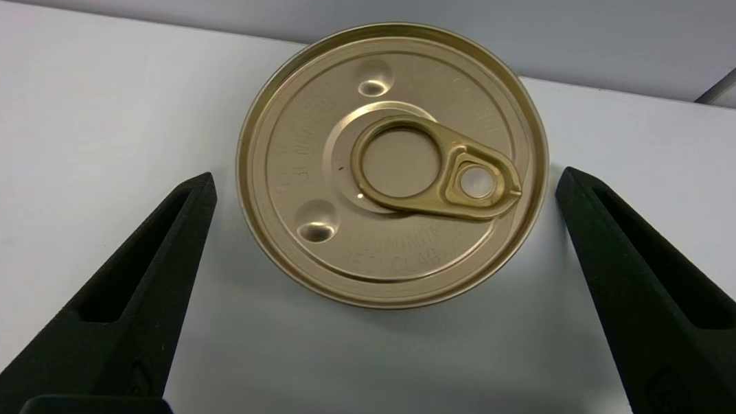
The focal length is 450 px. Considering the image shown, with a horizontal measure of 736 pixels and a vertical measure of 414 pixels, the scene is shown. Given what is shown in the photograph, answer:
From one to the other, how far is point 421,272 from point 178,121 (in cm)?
10.6

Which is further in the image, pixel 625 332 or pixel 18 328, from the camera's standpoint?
pixel 18 328

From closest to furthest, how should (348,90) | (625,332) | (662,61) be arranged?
1. (625,332)
2. (348,90)
3. (662,61)

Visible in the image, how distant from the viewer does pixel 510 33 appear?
137 millimetres

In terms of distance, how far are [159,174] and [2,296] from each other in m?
0.065

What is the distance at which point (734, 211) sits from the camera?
0.443 ft

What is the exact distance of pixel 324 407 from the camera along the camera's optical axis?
0.126m

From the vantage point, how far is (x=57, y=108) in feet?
0.525

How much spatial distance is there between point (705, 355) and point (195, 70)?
16.3 centimetres

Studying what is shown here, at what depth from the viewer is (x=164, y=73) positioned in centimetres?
16.1

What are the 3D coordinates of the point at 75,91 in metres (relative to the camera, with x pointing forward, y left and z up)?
(0.162, 0.111, 0.044)

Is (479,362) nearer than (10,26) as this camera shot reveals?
Yes

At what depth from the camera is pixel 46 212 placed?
148 millimetres

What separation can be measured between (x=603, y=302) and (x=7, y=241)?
0.594ft

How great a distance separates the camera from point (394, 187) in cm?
10.5

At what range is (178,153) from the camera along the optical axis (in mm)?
152

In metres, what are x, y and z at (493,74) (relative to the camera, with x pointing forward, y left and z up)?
(0.109, -0.030, 0.032)
